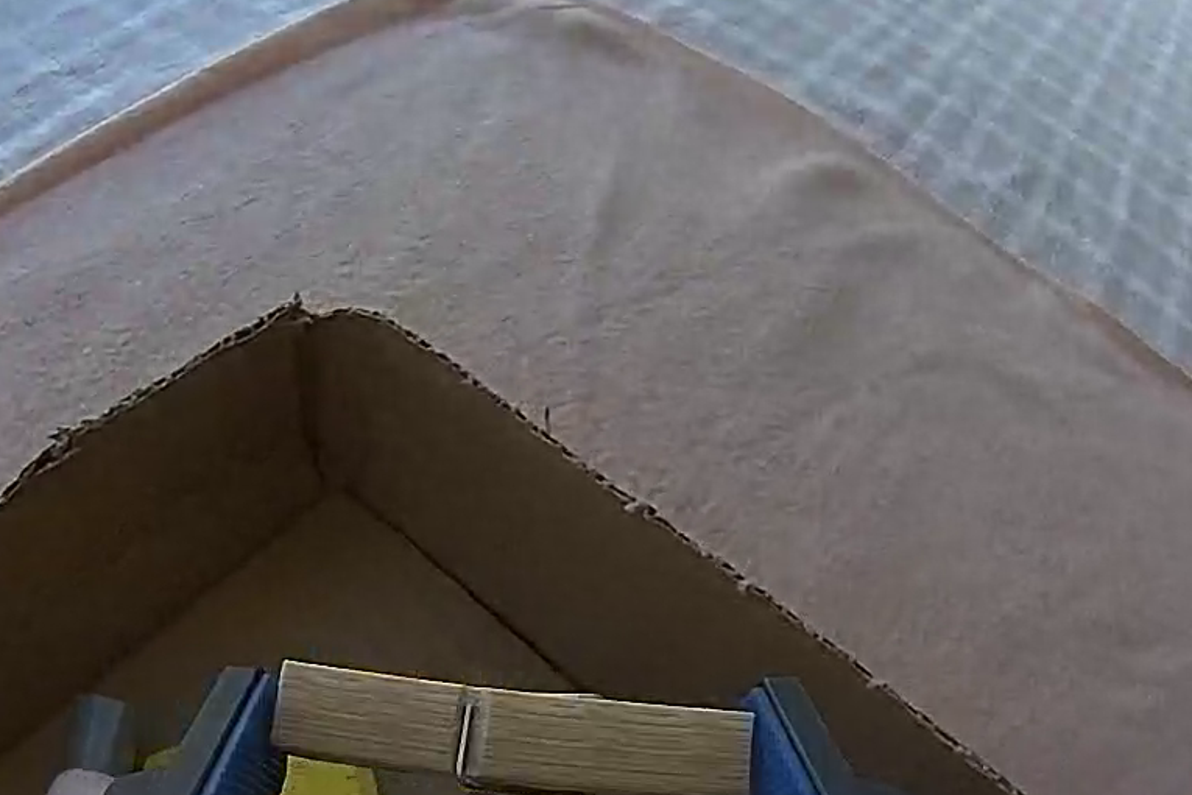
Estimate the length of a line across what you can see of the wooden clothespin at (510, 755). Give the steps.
Actual size ≈ 1.2 cm
Opposite edges: (507, 791), (516, 691)
Size in pixels = √((516 − 507)² + (791 − 691)²) = 100 px
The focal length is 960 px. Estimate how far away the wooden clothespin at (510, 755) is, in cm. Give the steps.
Depth = focal length × actual size / size in pixels = 960 × 1.2 / 100 = 11.5 cm
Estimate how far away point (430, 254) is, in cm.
30.0
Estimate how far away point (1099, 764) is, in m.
0.22
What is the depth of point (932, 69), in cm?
43.0
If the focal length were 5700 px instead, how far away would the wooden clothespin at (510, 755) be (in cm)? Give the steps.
Depth = focal length × actual size / size in pixels = 5700 × 1.2 / 100 = 68.4 cm
